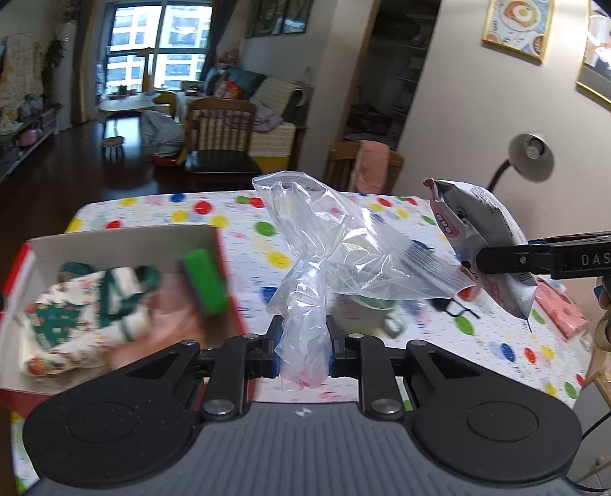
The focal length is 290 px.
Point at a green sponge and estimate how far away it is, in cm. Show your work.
Location: (204, 282)
Edges: (191, 251), (220, 313)
Span in the image = √((220 - 191)² + (313 - 251)²) = 68 px
True span ≈ 6.9 cm
Depth = focal length · true span / span in the image = 290 · 6.9 / 68 = 29.4 cm
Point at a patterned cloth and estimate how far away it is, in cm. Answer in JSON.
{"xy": [76, 317], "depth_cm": 24.5}
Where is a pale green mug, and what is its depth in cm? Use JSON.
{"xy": [367, 313], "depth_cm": 34.7}
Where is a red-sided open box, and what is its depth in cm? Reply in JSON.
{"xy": [122, 244], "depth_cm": 30.9}
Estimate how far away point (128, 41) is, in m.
2.887
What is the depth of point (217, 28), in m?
3.248
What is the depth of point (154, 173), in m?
2.176
